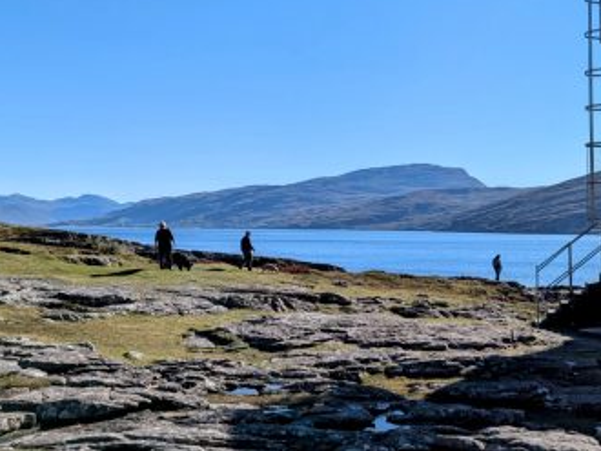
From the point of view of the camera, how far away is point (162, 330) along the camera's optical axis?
2949 cm

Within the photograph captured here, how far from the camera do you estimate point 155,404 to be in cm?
1941

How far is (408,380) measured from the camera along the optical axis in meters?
23.9

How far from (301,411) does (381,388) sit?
12.4ft

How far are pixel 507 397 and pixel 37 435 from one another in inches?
423

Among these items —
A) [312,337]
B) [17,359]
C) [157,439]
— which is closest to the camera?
[157,439]

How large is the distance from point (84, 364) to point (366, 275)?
1552 inches

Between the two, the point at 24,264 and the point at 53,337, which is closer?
the point at 53,337

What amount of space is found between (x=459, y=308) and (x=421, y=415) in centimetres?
2261

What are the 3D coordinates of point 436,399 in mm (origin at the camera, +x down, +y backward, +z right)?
(4201, -21558, 3297)

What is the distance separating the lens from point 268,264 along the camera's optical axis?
62618 mm

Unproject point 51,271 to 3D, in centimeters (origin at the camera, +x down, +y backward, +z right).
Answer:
(212, -4156, -1147)

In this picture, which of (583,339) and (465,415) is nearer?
(465,415)

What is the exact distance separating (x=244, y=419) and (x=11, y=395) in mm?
5054

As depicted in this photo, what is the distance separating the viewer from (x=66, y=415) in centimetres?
1816

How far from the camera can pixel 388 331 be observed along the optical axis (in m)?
30.7

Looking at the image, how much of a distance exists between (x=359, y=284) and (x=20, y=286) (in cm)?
2328

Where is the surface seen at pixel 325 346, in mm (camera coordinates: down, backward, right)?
(3844, -28412, 799)

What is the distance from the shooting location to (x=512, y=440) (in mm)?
17258

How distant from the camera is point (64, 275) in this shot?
40.3 metres

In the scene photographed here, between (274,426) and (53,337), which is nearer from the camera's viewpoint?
(274,426)

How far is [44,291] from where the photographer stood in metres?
34.0

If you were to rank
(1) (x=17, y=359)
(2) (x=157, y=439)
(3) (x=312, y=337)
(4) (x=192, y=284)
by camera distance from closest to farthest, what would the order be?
(2) (x=157, y=439), (1) (x=17, y=359), (3) (x=312, y=337), (4) (x=192, y=284)
